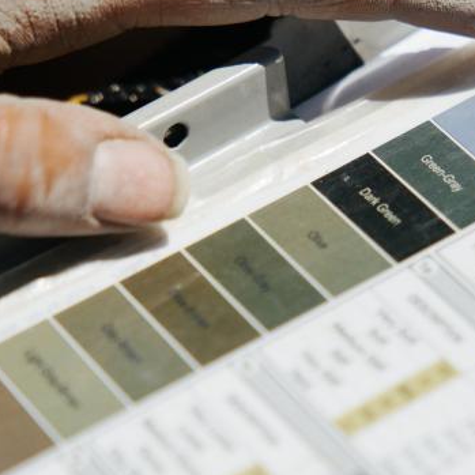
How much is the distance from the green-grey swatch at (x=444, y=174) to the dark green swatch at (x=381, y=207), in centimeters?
1.2 cm
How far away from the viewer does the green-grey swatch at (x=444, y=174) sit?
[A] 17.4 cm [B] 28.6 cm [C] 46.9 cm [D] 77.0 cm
B
